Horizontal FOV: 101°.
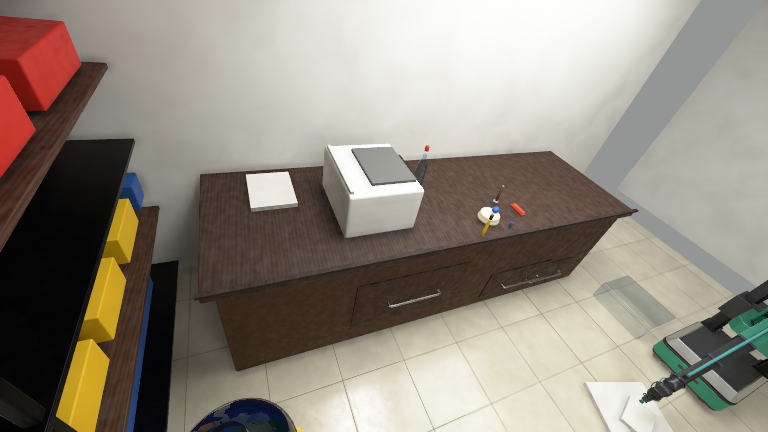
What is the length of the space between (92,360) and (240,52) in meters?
1.41

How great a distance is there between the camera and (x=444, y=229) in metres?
1.90

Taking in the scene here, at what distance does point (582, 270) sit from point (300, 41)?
3.10m

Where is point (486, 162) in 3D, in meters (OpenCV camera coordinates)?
(0.848, -0.443, 2.643)

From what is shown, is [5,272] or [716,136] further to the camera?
[716,136]

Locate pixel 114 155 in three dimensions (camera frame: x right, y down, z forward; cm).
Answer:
(-128.2, -28.8, 152.0)

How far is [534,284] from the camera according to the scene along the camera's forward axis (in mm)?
2791

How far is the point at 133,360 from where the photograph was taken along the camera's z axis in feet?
4.21

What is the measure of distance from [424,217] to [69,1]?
1.85 meters

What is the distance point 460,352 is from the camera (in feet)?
7.31

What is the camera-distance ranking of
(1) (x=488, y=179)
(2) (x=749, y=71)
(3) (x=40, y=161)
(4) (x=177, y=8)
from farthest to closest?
1. (2) (x=749, y=71)
2. (1) (x=488, y=179)
3. (4) (x=177, y=8)
4. (3) (x=40, y=161)

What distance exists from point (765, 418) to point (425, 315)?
247.0 cm

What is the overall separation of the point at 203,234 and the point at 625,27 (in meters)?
3.19

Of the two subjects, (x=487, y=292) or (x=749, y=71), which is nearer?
(x=487, y=292)

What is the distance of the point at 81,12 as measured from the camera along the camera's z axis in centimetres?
128.3

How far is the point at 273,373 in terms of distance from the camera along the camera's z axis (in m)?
1.92

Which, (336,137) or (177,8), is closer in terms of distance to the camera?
(177,8)

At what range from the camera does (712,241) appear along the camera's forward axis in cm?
364.0

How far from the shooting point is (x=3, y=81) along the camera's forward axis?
0.83 m

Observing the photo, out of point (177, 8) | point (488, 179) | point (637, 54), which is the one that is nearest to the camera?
point (177, 8)

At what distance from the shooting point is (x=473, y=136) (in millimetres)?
2543

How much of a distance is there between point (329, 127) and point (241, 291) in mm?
1127

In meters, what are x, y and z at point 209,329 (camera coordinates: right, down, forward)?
(-1.121, 0.729, 2.052)
